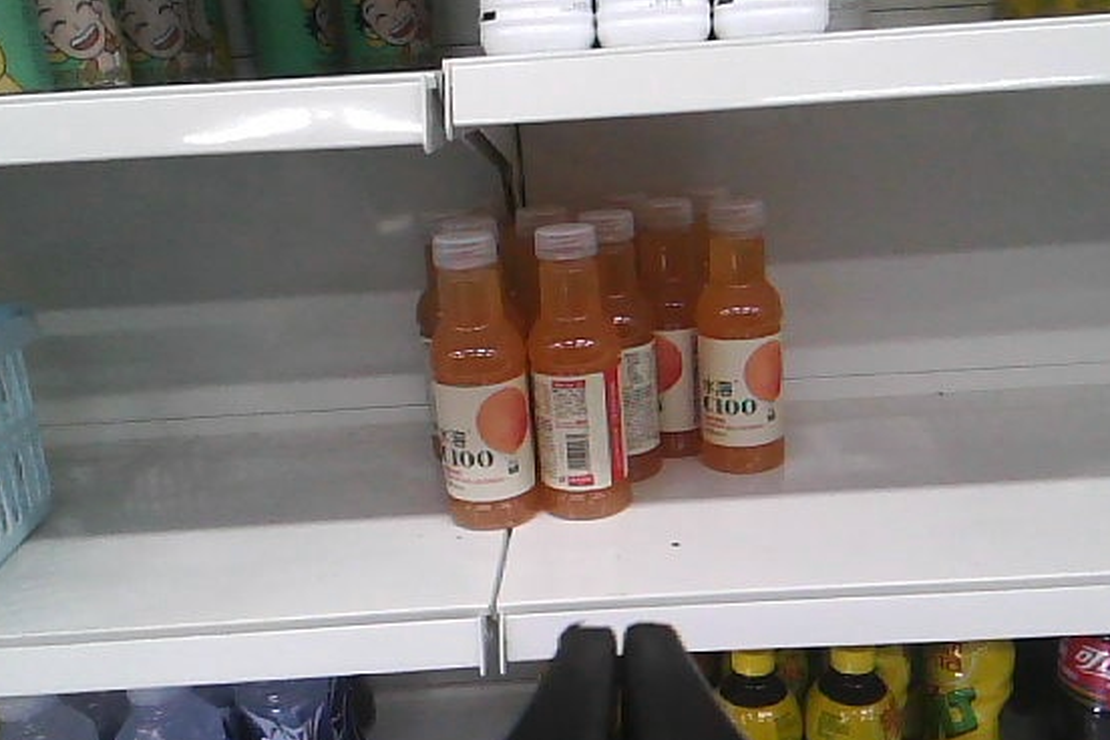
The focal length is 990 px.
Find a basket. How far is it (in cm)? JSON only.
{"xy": [11, 479], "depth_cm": 67.8}
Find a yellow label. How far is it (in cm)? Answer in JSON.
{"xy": [847, 736], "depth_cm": 68.8}
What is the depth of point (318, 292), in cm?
86.4
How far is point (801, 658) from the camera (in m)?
0.71
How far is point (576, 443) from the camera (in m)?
0.67
